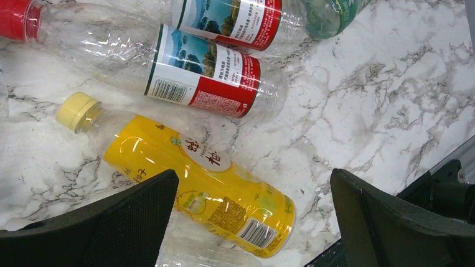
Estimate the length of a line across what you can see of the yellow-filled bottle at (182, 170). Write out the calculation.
Physical size ≈ 21.7 cm
Endpoints: (71, 96), (287, 239)
Apparent size = √((287 − 71)² + (239 − 96)²) = 259 px
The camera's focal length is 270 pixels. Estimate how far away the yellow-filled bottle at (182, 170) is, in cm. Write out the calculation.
Depth = focal length × physical size ÷ apparent size = 270 × 21.7 ÷ 259 = 22.6 cm
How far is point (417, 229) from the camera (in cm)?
6.9
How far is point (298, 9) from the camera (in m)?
0.273
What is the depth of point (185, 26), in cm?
23.7
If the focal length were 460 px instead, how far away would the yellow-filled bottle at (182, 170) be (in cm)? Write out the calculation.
Depth = focal length × physical size ÷ apparent size = 460 × 21.7 ÷ 259 = 38.5 cm
